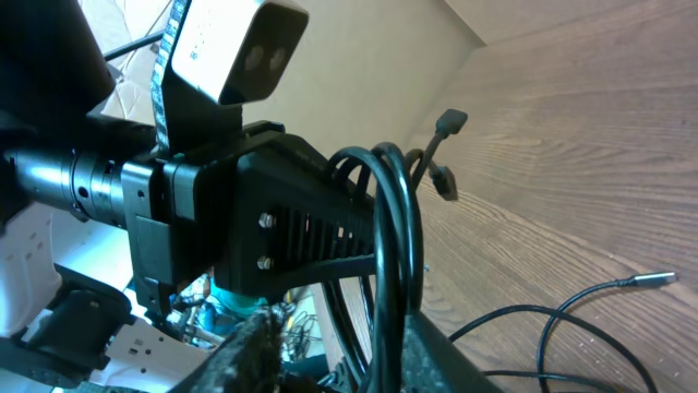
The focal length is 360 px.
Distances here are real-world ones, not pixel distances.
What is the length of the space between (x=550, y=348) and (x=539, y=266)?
9.8 centimetres

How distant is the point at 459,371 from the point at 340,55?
949 millimetres

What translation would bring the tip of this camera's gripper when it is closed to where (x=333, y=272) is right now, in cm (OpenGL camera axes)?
(-0.6, 0.1, -6.1)

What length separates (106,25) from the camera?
0.75 metres

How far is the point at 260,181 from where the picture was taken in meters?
0.14

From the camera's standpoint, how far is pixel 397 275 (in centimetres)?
10.5

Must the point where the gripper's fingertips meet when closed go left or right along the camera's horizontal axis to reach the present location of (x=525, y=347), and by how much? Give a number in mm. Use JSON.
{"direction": "right", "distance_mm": 196}

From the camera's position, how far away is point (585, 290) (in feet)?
1.19

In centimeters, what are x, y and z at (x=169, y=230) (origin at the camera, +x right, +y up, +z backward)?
(-6.3, -1.3, -12.6)

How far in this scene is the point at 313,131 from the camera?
3.105ft

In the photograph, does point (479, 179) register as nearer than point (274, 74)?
No

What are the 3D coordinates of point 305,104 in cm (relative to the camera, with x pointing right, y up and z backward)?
(-10.6, 23.6, -92.8)

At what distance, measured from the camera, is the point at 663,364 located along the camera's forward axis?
0.28 m

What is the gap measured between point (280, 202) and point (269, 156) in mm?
19

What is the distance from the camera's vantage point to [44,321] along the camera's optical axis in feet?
1.15

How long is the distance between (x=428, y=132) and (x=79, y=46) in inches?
32.97

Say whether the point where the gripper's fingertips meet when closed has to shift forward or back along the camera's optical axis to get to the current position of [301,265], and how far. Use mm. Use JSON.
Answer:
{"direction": "forward", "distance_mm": 64}

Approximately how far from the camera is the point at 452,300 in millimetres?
516

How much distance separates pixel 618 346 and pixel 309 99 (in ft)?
2.63

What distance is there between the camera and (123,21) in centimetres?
75.5

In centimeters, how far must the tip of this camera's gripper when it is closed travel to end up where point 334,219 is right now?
5.7

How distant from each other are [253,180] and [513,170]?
1.700ft

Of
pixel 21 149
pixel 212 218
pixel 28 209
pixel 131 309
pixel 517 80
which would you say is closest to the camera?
pixel 212 218

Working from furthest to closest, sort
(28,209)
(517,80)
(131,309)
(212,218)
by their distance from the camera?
(517,80), (131,309), (28,209), (212,218)

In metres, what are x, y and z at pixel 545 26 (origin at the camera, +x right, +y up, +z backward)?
(0.405, 0.341, -0.713)

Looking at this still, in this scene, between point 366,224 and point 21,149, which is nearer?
point 366,224

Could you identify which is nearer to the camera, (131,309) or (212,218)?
(212,218)
